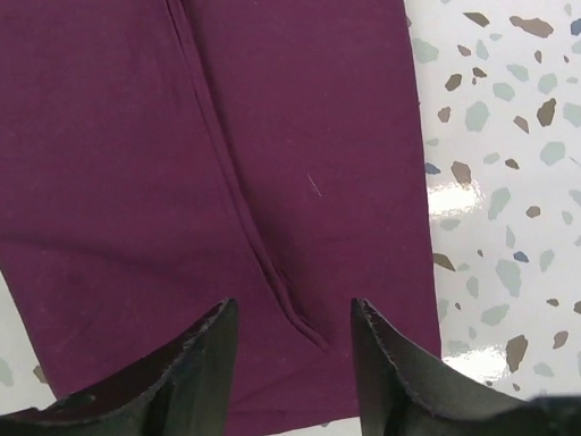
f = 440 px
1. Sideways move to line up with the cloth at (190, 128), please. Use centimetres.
left: 6.4 cm
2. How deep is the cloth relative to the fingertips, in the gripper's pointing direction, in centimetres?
13.0 cm
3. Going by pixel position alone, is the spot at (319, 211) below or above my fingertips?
above
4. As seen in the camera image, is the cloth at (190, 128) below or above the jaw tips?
above
